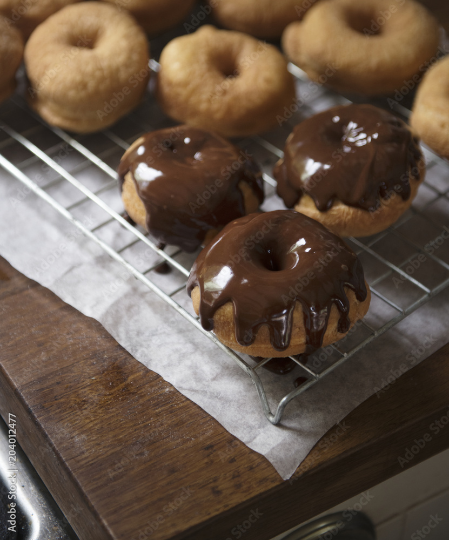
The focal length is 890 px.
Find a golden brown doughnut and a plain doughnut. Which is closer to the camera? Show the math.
Golden brown doughnut: pixel (277, 284), depth ≈ 40.3 cm
Plain doughnut: pixel (224, 82), depth ≈ 52.0 cm
Compare the depths: 40.3 < 52.0
Answer: golden brown doughnut
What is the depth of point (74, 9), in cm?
54.0
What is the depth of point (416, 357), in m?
0.44
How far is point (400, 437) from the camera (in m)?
0.41
